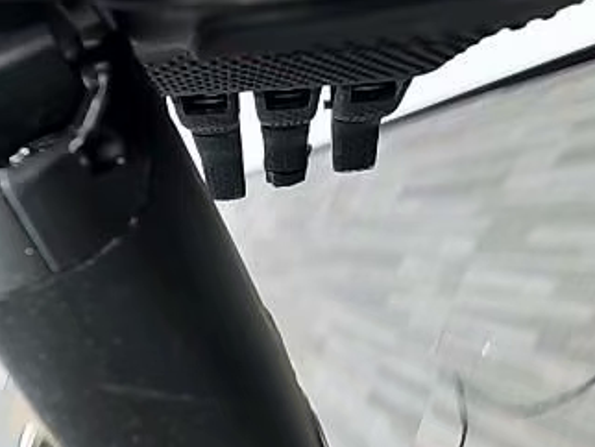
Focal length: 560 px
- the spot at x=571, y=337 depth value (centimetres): 97
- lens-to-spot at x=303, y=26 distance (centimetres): 7
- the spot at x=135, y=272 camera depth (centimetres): 7
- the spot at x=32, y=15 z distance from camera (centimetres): 6
